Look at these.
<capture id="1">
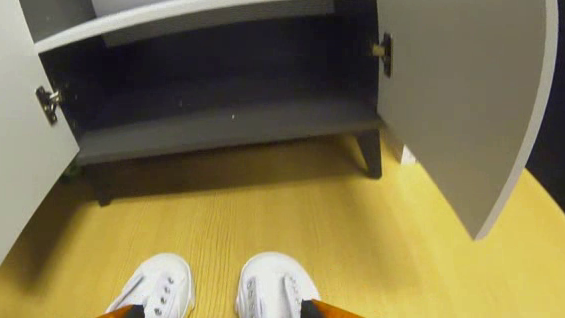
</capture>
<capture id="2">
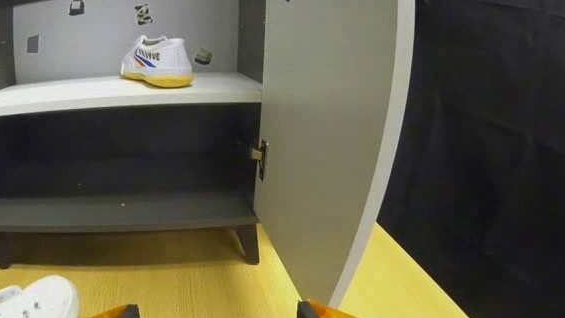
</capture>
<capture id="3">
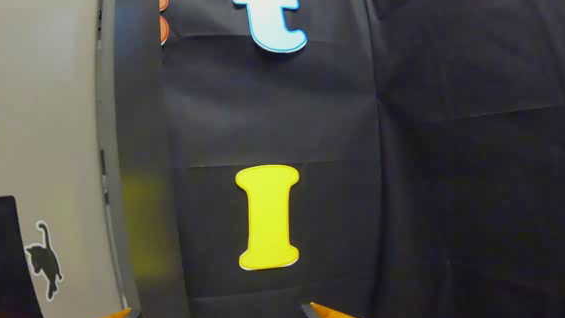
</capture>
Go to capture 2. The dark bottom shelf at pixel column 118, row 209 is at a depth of 44.1 centimetres.
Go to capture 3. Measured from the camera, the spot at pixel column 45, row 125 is 18.4 centimetres away.
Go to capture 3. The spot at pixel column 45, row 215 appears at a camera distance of 17.2 centimetres.
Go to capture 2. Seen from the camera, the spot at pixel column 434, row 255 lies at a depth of 98.4 centimetres.
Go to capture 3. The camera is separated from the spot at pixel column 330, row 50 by 93.3 centimetres.
